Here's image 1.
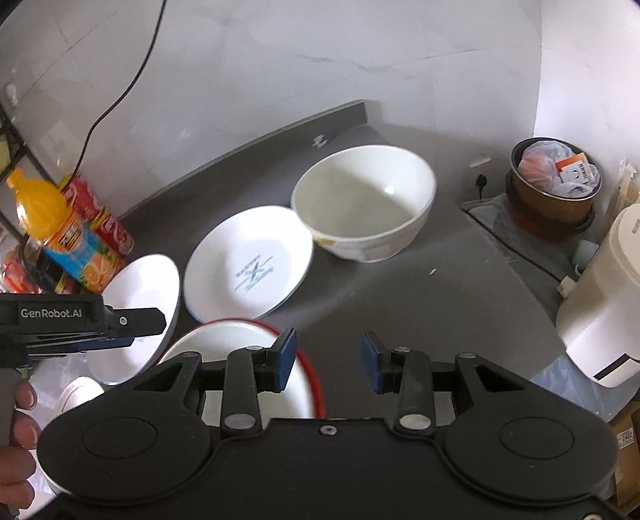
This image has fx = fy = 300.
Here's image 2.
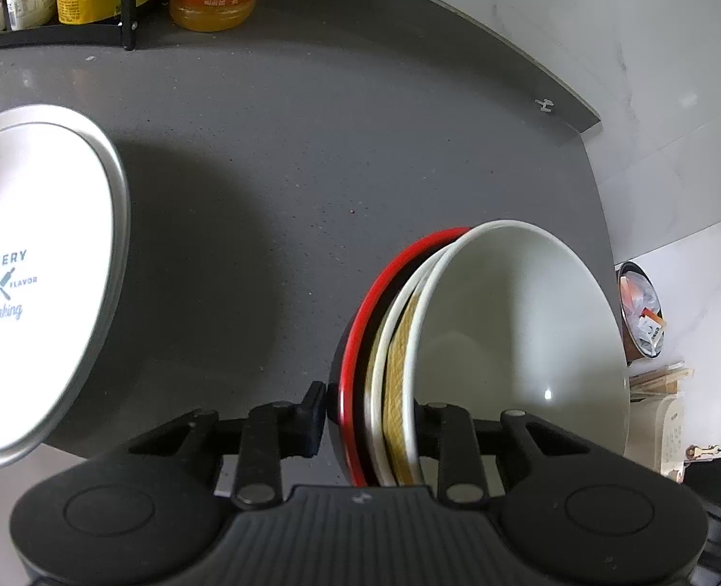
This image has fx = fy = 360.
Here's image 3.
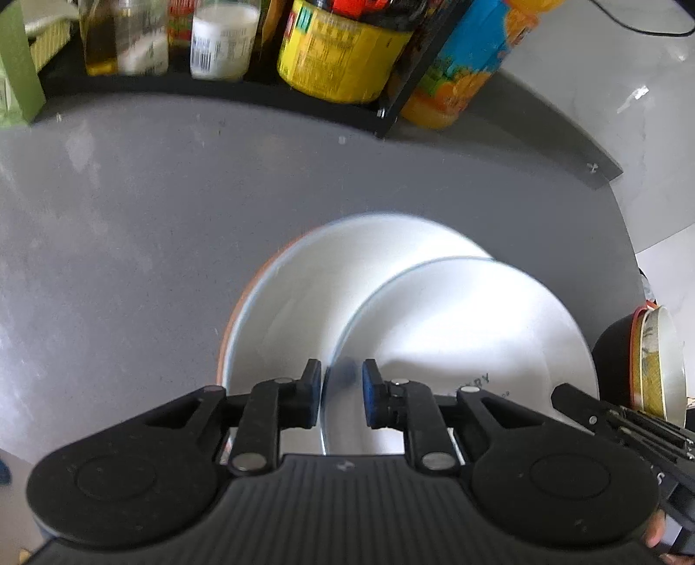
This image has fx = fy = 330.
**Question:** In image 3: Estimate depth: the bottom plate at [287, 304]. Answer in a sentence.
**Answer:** The z-distance from the camera to the bottom plate at [287, 304] is 6.2 inches.

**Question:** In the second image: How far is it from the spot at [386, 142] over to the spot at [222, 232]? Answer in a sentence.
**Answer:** The Euclidean distance from the spot at [386, 142] to the spot at [222, 232] measures 6.0 inches.

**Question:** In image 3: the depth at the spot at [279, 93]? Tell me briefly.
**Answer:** The spot at [279, 93] is at a depth of 8.9 inches.

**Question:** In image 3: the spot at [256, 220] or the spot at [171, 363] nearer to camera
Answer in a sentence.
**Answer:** Comparing the spot at [256, 220] and the spot at [171, 363], the smaller distance from the camera belongs to the spot at [171, 363].

